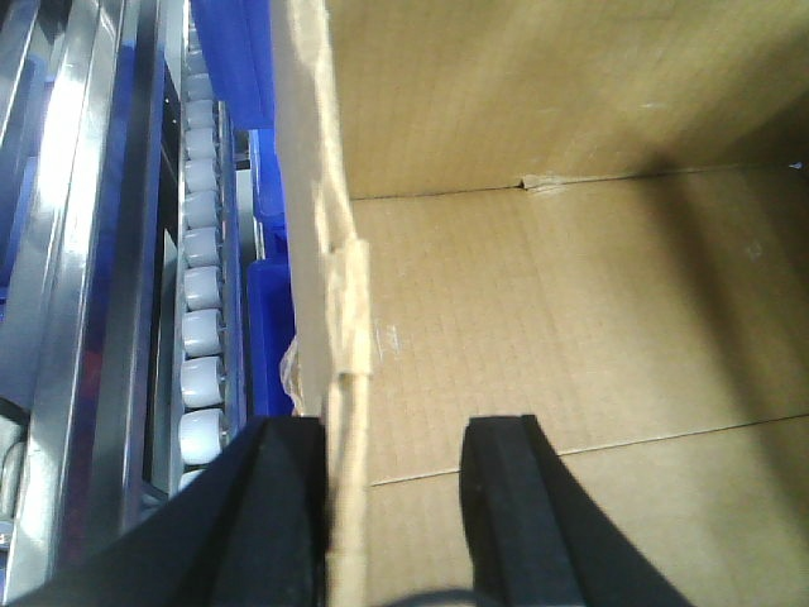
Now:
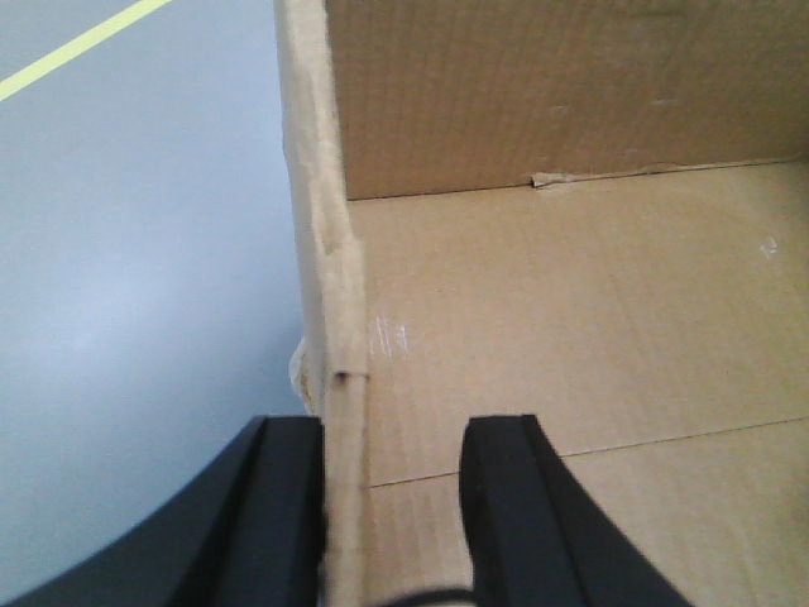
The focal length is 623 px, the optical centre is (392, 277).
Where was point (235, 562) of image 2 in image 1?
on the gripper
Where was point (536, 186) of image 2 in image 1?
[526, 188]
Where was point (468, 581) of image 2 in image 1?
[465, 580]
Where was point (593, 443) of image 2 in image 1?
[584, 441]
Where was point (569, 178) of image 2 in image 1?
[558, 181]
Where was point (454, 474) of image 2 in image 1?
[448, 474]
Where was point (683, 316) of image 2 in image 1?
[670, 316]
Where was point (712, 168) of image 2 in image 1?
[697, 171]
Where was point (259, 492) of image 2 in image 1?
on the gripper
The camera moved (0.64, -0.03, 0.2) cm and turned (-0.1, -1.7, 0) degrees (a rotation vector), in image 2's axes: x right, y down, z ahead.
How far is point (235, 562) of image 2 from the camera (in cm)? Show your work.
Same point in image 1: it moves with the camera, so can't triangulate
Estimated depth: about 7.4 cm
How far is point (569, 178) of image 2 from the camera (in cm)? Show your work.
Same point in image 1: (558, 181)
Lens distortion: small
Corrected for the turn = (558, 181) rotated by (0.1, 1.7, 0) degrees = (578, 179)
Shift in x = 578 - 569 = 9 px, too small to triangulate
Estimated depth: about 35.1 cm
